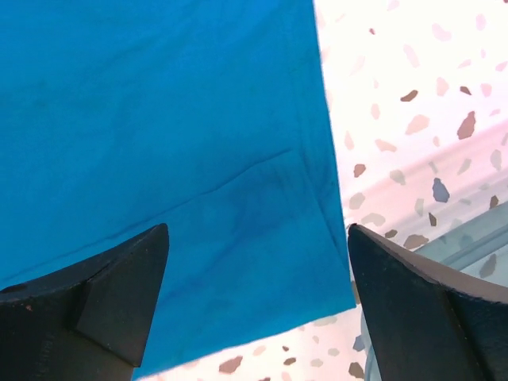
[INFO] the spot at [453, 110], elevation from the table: 0.00 m
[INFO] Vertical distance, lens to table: 0.22 m
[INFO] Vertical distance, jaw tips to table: 0.08 m
